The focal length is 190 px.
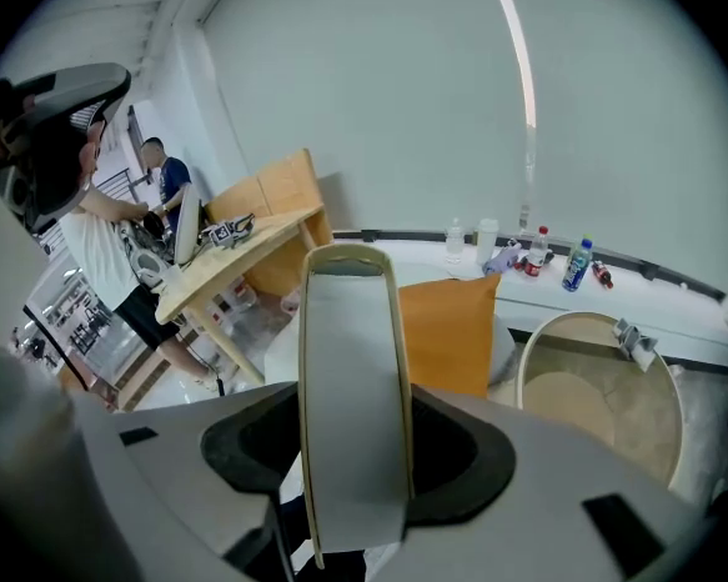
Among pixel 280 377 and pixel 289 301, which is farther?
pixel 289 301

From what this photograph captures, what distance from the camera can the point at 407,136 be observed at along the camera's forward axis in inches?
26.02

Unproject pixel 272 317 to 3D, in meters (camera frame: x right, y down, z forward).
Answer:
(-0.746, 0.221, 1.444)

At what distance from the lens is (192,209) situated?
0.67 metres

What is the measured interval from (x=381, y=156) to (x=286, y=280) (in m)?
1.07

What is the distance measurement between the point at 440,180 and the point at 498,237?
40.9 centimetres

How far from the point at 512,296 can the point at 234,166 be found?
1.86 m

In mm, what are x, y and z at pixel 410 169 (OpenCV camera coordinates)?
(210, -548, 754)

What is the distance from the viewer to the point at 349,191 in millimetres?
965

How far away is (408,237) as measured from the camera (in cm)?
107.5

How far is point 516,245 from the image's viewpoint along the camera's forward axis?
0.77 metres

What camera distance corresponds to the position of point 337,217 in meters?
1.12

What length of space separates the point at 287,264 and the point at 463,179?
115.3 cm

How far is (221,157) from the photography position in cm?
97.3

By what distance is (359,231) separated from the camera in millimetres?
1205

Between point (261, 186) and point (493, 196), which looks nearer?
point (493, 196)

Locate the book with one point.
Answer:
[351, 386]

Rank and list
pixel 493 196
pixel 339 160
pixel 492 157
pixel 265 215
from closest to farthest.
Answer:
pixel 492 157 < pixel 493 196 < pixel 339 160 < pixel 265 215
